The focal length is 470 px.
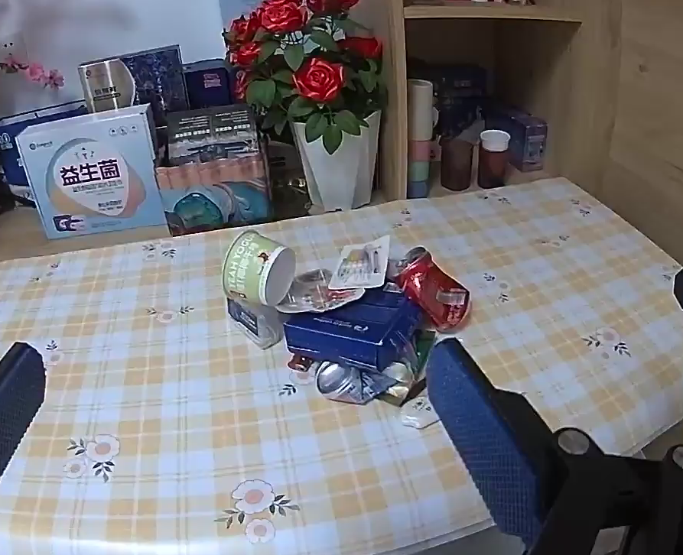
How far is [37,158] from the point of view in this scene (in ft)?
2.415

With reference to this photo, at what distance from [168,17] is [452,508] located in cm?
106.2

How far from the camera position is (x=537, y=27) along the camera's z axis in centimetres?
89.2

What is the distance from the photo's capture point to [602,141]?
3.017 ft

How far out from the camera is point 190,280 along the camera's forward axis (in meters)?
0.685

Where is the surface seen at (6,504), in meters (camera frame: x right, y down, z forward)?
(-0.319, 0.253, 0.353)

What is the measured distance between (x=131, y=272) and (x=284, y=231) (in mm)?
268

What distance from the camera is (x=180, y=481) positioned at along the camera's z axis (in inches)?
16.35

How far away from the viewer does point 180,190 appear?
2.552ft

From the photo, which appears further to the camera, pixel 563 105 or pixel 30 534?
pixel 563 105

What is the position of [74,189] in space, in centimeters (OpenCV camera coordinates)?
(-51.2, -16.3, 79.3)

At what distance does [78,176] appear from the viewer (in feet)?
2.557

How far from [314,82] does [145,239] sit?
0.439 m

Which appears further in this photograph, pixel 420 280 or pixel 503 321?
pixel 503 321

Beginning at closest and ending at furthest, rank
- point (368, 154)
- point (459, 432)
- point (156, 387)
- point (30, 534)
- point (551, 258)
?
1. point (459, 432)
2. point (30, 534)
3. point (156, 387)
4. point (551, 258)
5. point (368, 154)

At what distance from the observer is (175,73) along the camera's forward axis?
825 millimetres

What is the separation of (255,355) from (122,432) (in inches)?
7.21

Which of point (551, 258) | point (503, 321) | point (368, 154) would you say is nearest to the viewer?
point (503, 321)

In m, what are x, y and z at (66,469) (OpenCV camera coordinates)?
(-0.271, 0.215, 0.404)

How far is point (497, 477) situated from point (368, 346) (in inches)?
15.39

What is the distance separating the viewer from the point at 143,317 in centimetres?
61.2

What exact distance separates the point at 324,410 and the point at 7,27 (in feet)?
3.569

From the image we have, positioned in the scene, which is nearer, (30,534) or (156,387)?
(30,534)
